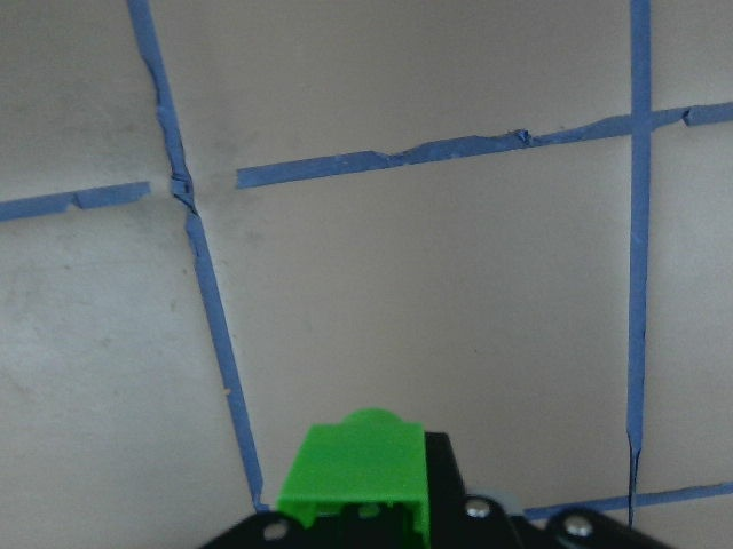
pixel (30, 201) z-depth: 28.1 cm
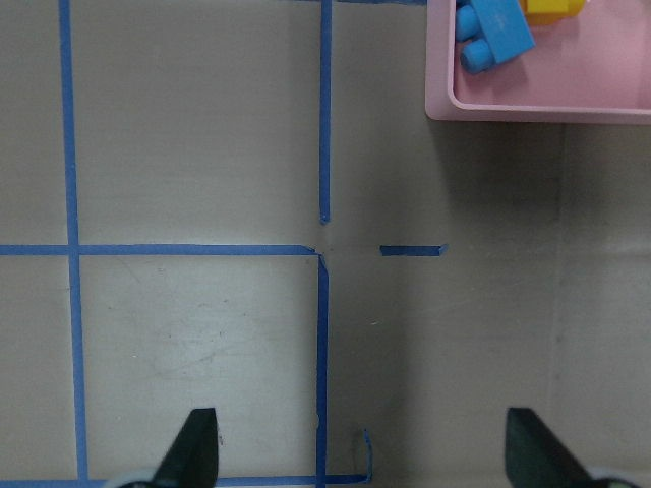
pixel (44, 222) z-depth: 44.8 cm
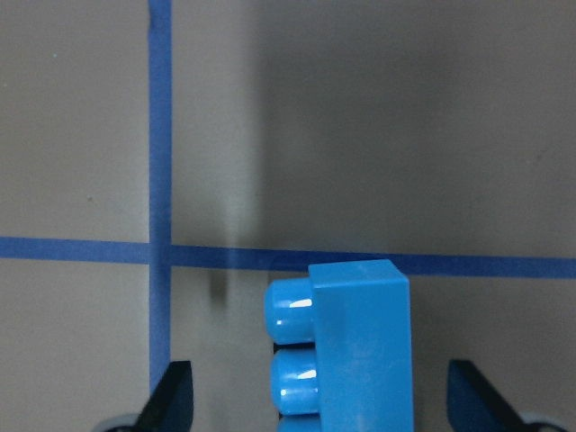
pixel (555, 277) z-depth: 19.5 cm
